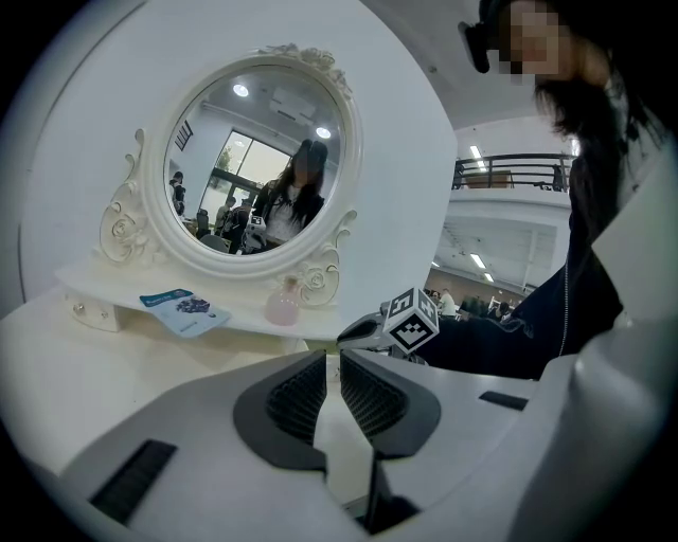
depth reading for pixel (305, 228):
0.409 m
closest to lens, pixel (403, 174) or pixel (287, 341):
pixel (287, 341)
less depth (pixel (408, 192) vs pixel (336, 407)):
pixel (336, 407)
